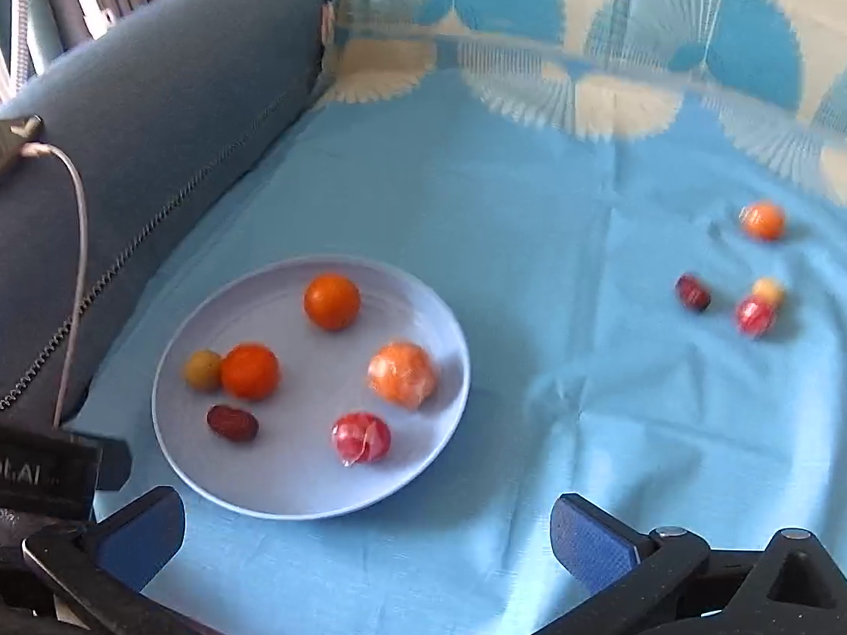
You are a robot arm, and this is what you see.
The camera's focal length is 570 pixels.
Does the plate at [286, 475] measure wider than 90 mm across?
Yes.

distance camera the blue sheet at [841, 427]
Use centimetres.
29.1

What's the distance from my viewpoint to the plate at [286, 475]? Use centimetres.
32.7

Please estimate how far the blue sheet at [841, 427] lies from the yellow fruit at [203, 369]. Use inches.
17.5

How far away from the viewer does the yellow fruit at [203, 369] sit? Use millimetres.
360

